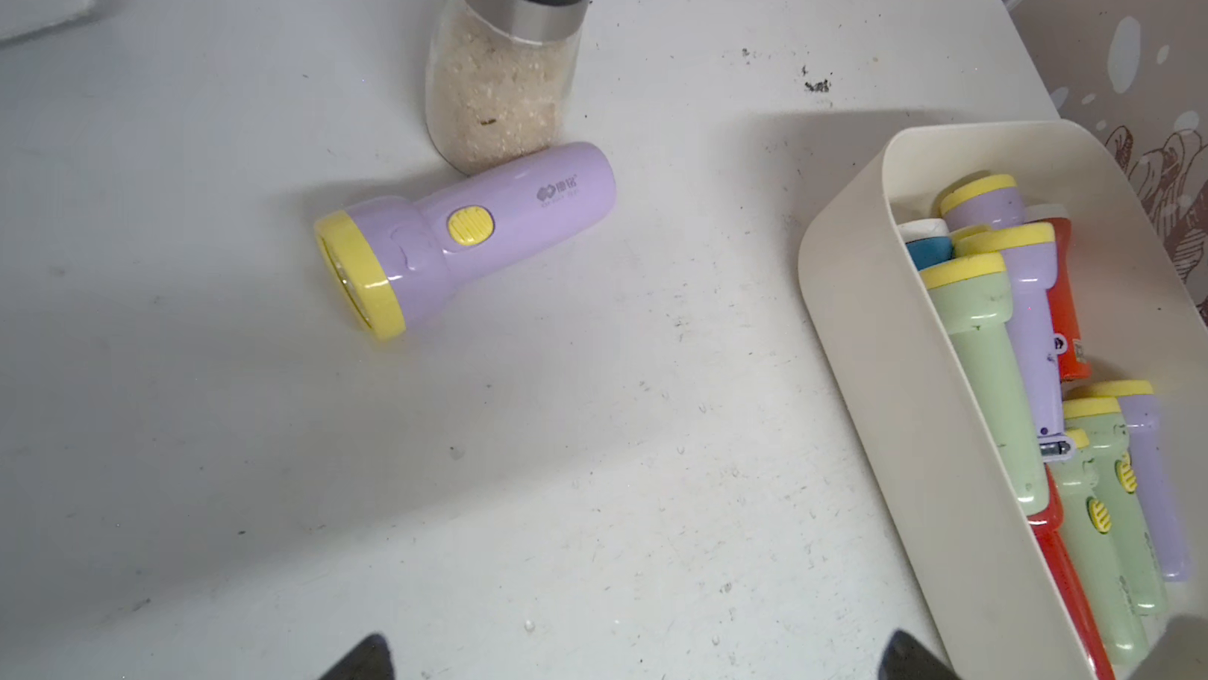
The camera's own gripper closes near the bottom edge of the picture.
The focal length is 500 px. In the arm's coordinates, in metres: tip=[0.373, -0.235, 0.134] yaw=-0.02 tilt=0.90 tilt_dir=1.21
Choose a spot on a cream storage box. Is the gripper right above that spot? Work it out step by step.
Cream storage box: pixel (890, 395)
Where the gripper would land: (515, 610)
Offset right in the image ≈ 0.172 m
Offset up in the image ≈ 0.090 m
Image right, in the arm's axes = (cos(yaw), sin(yaw)) = (cos(-0.02), sin(-0.02)) = (1.000, -0.020)
Image up, in the arm's axes = (-sin(yaw), cos(yaw)) = (0.020, 1.000)
Move = offset right · image right + offset up · image up = 0.172 · (1.000, -0.020) + 0.090 · (0.020, 1.000) = (0.174, 0.087) m
Target = tip + move = (0.373, -0.235) + (0.174, 0.087) = (0.547, -0.148) m
Length of the move = √(0.174² + 0.087²) = 0.195 m
Lined up (within 0.02 m)? 0.195 ≥ 0.02, so no
